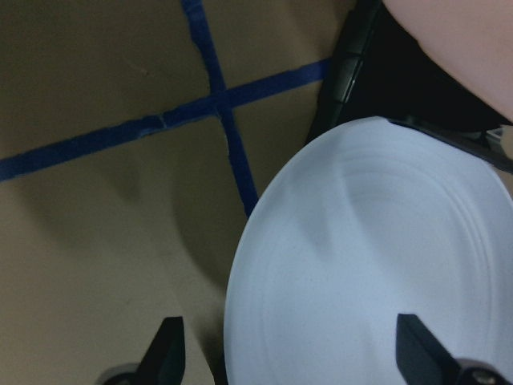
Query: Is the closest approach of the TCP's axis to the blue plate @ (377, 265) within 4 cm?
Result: Nope.
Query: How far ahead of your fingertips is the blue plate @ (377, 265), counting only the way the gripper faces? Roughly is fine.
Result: 6 cm.
